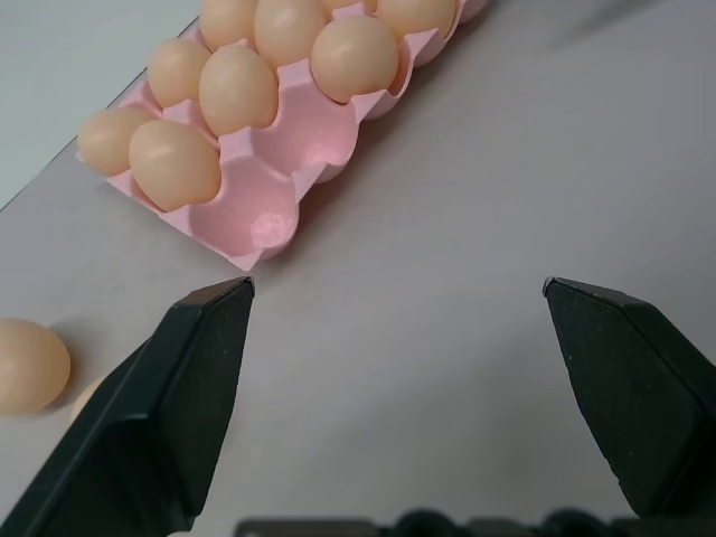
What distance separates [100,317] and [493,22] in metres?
0.259

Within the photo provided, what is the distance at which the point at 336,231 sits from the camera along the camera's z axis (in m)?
0.204

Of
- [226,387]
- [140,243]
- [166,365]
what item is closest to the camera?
[166,365]

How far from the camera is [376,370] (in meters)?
0.167

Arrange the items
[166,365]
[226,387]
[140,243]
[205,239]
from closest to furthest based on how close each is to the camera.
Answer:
[166,365], [226,387], [205,239], [140,243]

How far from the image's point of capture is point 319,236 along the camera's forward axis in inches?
8.06

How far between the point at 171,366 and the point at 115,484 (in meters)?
0.017

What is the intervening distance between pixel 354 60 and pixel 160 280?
13.5cm

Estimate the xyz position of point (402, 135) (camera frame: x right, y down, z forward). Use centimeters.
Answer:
(2.2, -6.8, 22.2)

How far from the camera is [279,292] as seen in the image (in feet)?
0.641

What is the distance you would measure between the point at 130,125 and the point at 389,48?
12.8 cm

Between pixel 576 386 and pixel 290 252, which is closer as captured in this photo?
pixel 576 386

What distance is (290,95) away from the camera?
0.204 m

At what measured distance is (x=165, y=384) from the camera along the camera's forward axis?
0.060 metres

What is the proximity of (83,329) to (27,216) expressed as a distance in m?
0.096

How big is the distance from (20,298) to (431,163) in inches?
8.66

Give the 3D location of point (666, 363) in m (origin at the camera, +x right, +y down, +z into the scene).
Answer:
(0.046, 0.014, 0.065)

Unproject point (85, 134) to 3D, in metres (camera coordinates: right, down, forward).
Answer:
(-0.130, -0.065, 0.207)

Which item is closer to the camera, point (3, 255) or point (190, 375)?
point (190, 375)

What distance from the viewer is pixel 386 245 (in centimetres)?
19.4

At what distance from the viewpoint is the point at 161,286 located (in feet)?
0.688

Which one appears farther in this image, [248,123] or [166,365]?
[248,123]

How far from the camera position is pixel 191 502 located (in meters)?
0.068
